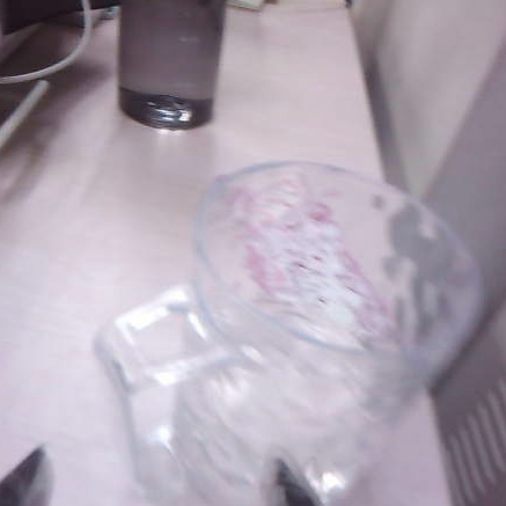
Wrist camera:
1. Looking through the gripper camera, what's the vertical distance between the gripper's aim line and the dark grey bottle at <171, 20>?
Up 2.0 in.
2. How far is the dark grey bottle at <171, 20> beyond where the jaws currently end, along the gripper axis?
11.2 in.
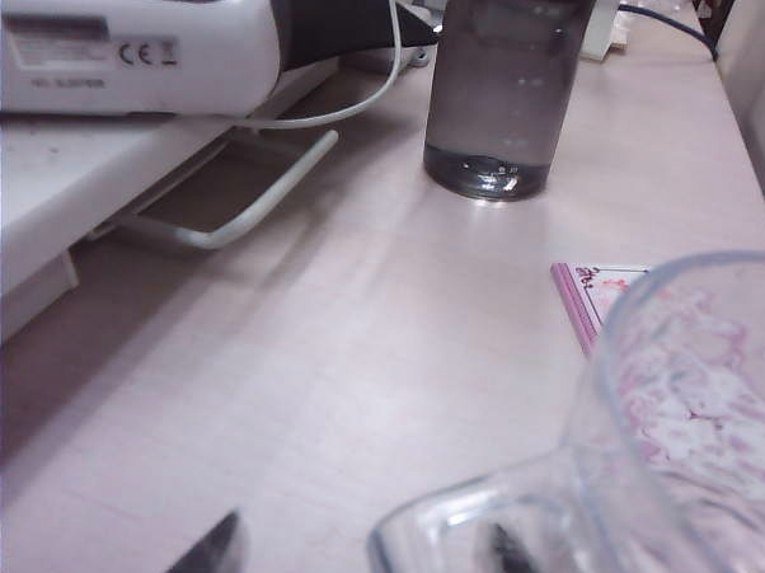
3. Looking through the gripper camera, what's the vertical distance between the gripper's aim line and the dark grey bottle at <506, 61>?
Up 1.9 in.
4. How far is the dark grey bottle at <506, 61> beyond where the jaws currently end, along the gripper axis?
8.6 in.
